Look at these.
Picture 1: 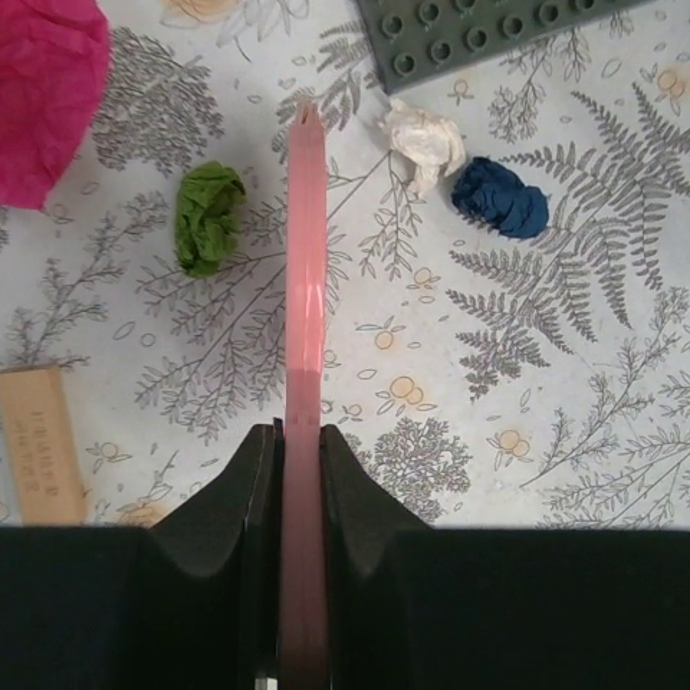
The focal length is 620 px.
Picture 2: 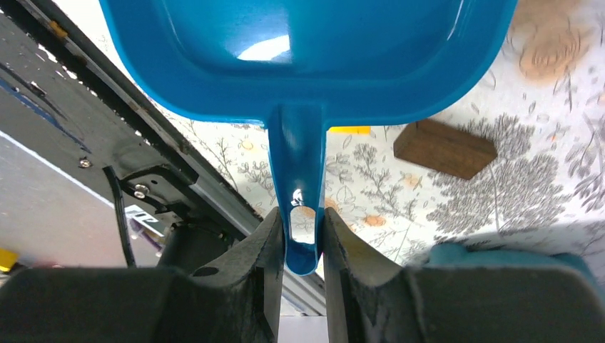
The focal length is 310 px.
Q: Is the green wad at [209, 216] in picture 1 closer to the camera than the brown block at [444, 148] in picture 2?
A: no
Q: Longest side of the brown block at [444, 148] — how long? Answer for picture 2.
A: 6.3 centimeters
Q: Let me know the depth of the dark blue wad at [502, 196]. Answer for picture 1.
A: 25.0 centimeters
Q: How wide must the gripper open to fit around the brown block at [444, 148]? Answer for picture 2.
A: 3.2 centimeters
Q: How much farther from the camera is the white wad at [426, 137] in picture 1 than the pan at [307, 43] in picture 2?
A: 14.5 centimeters
